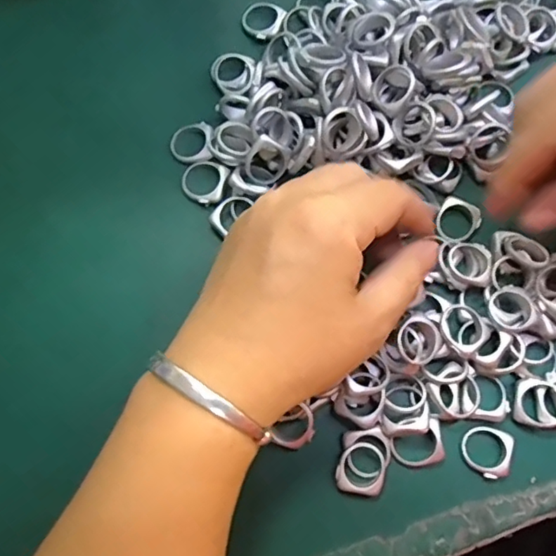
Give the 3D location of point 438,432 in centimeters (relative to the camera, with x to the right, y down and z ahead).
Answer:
(7.1, 6.8, 23.4)

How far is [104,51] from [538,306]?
0.256 m

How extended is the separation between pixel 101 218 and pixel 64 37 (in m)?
0.107

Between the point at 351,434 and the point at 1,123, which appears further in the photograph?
the point at 1,123

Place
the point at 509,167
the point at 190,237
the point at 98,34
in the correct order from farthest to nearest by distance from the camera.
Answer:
the point at 98,34, the point at 190,237, the point at 509,167

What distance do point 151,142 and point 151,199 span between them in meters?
0.033

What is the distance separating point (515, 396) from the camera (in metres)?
0.239

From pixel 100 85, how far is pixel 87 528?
219 millimetres

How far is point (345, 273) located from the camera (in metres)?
0.188

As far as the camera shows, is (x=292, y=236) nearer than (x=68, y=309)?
Yes

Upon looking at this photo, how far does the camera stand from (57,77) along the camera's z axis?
29.3 cm

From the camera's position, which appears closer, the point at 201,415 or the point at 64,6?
the point at 201,415

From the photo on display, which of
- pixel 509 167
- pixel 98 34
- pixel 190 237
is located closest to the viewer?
pixel 509 167

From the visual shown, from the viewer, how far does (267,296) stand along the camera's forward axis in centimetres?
18.4

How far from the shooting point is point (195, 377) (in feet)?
0.600

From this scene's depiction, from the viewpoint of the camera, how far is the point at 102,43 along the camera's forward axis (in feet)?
0.978

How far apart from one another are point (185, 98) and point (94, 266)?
0.100m

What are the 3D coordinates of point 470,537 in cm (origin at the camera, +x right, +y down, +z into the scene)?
(8.3, 11.1, 22.7)

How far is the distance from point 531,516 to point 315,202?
0.547 ft

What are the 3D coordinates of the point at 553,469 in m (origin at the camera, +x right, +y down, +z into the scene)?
(0.122, 0.085, 0.235)

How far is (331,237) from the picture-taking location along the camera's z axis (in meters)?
0.185

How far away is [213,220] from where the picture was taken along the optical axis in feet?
0.860

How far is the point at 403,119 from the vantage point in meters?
0.269
